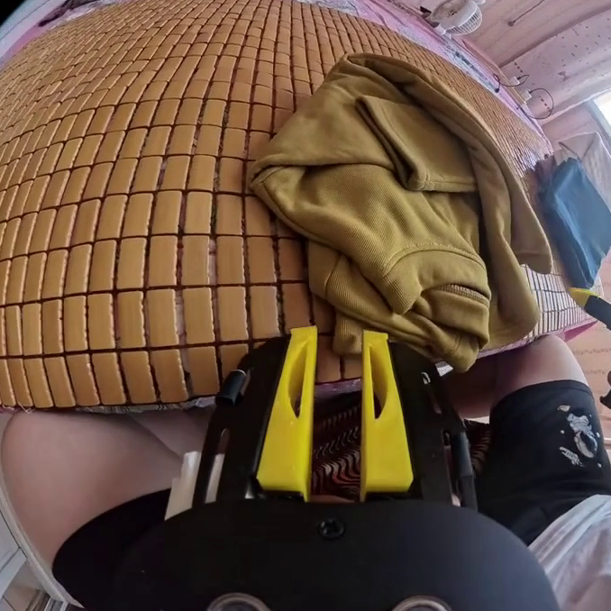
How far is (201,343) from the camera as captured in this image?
180mm

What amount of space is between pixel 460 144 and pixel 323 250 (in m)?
0.223

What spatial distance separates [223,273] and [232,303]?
0.025 meters

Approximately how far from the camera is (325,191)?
210 millimetres

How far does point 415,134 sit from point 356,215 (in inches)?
5.44

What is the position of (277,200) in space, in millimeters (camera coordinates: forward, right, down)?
(208, -26, -89)

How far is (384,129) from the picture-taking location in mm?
206

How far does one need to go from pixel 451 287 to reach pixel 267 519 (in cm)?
21.4

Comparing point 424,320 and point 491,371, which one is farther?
point 491,371

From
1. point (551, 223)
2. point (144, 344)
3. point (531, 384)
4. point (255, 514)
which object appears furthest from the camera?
point (551, 223)

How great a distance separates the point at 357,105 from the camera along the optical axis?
0.214 metres

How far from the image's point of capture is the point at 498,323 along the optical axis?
0.239m

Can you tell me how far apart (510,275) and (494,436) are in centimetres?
23.8

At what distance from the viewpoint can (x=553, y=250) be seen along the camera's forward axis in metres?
0.419

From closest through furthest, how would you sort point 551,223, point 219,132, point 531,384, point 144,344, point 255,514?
point 255,514, point 144,344, point 219,132, point 531,384, point 551,223

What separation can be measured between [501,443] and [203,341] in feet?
1.260

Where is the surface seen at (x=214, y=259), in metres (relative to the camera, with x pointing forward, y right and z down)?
(0.194, -0.072, -0.037)

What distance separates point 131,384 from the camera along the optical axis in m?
0.164

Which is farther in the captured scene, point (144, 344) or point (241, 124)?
point (241, 124)

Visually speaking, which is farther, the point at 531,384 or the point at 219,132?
the point at 531,384

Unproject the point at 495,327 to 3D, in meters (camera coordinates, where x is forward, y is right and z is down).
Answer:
(0.239, 0.217, 0.022)

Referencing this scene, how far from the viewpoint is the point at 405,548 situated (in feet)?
0.113

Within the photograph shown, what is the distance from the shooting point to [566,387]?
0.801 feet
